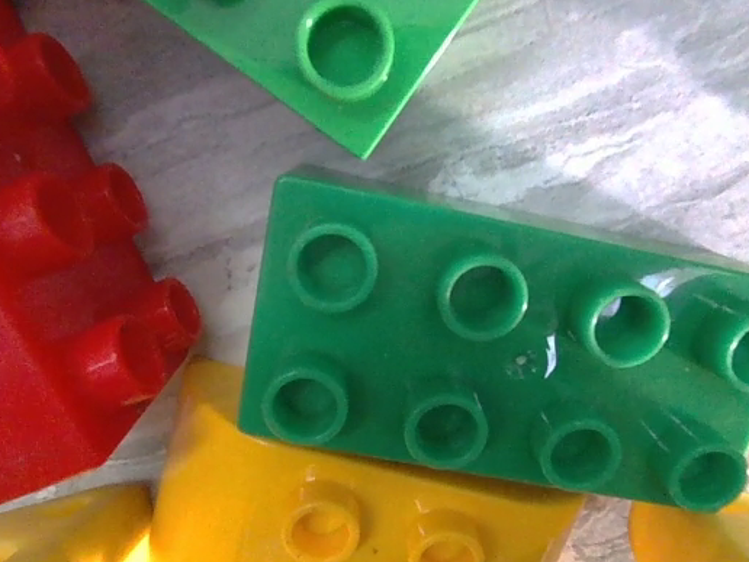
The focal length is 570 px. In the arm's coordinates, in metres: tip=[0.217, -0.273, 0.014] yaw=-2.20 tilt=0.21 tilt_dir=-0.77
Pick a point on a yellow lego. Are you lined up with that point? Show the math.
Yellow lego: at (283, 543)
Going straight down, the gripper lands at: (388, 511)
Offset right in the image ≈ -0.013 m
Offset up in the image ≈ 0.010 m (measured in the arm's xy plane; from this camera angle, the point appears below the landing spot)
Image right, in the arm's axes = (cos(yaw), sin(yaw)) = (cos(-2.20), sin(-2.20)) = (-0.589, -0.808)
Image up, in the arm's axes = (-sin(yaw), cos(yaw)) = (0.808, -0.589)
Move = offset right · image right + offset up · image up = -0.013 · (-0.589, -0.808) + 0.010 · (0.808, -0.589) = (0.016, 0.005) m
New position = tip + move = (0.217, -0.273) + (0.016, 0.005) = (0.233, -0.268) m
Distance to move = √(0.016² + 0.005²) = 0.017 m
Lined up (within 0.02 m)? 0.017 < 0.02, so yes
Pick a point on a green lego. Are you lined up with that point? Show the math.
Green lego: at (433, 331)
Going straight down, the gripper lands at: (388, 511)
Offset right in the image ≈ 0.004 m
Offset up in the image ≈ 0.037 m
Image right, in the arm's axes = (cos(yaw), sin(yaw)) = (cos(-2.20), sin(-2.20)) = (-0.589, -0.808)
Image up, in the arm's axes = (-sin(yaw), cos(yaw)) = (0.808, -0.589)
Move = offset right · image right + offset up · image up = 0.004 · (-0.589, -0.808) + 0.037 · (0.808, -0.589) = (0.028, -0.025) m
New position = tip + move = (0.217, -0.273) + (0.028, -0.025) = (0.245, -0.298) m
Distance to move = √(0.028² + (-0.025)²) = 0.038 m
Lined up (within 0.02 m)? 0.038 ≥ 0.02, so no
